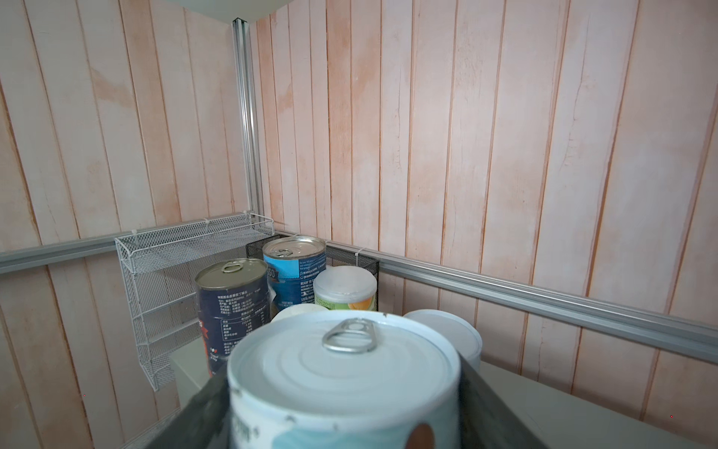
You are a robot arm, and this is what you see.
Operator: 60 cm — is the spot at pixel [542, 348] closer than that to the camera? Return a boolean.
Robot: true
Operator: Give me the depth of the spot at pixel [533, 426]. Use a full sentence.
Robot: In camera coordinates, the spot at pixel [533, 426] has a depth of 21.5 cm.
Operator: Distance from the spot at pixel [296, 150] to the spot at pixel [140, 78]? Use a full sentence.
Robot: The distance of the spot at pixel [140, 78] from the spot at pixel [296, 150] is about 37.0 cm.
